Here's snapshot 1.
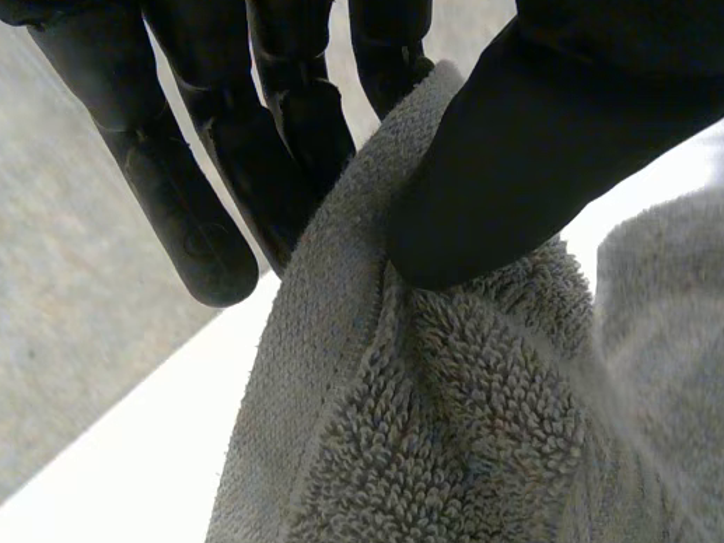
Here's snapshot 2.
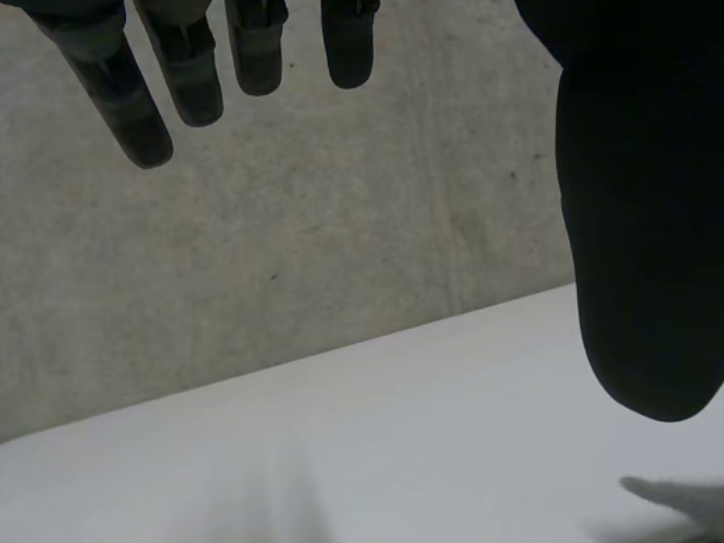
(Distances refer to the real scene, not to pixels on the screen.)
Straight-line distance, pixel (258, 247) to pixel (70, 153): twenty-one centimetres.
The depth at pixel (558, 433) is thirty-five centimetres.
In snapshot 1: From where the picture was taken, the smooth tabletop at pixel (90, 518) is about forty-three centimetres away.
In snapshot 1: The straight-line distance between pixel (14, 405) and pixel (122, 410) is ten centimetres.
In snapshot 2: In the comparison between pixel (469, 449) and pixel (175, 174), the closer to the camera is pixel (469, 449).
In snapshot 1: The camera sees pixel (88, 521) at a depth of forty-three centimetres.
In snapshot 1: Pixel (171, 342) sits sixty-three centimetres from the camera.
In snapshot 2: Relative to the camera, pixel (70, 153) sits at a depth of fifty-six centimetres.
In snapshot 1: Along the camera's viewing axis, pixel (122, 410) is fifty-eight centimetres out.
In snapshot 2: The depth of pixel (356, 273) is sixty-four centimetres.
